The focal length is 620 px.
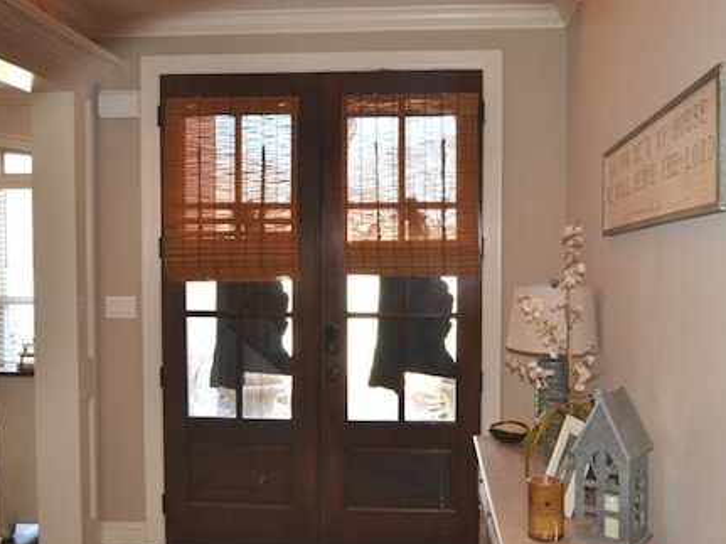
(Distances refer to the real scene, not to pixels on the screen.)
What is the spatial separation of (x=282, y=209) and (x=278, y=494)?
142 cm

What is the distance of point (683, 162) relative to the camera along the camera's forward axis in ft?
4.17

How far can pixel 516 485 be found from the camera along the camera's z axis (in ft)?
5.88

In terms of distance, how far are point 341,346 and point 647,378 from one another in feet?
5.69

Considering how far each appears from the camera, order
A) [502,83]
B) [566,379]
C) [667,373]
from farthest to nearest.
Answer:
[502,83] > [566,379] > [667,373]

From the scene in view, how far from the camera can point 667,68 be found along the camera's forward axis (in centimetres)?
141

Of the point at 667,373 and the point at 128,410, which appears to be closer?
the point at 667,373

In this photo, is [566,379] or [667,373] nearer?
[667,373]

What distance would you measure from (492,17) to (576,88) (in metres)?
0.58

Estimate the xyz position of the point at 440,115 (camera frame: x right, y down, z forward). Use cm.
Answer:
(38, -76, 295)

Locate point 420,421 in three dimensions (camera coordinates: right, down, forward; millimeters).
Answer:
(290, 742, 3077)

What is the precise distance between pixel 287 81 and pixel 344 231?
0.80m

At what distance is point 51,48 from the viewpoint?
2.74 metres

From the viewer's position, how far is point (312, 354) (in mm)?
3124

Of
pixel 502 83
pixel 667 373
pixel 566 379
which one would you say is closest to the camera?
pixel 667 373

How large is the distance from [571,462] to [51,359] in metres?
2.52

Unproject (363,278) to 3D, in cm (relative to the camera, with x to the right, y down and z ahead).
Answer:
(1, 3, 308)

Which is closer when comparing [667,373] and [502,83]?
[667,373]

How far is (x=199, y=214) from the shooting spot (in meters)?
3.15

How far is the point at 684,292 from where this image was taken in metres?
1.34

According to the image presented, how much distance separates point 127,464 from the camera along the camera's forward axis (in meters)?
3.30

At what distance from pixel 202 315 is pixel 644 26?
2419 mm

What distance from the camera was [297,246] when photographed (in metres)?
3.08
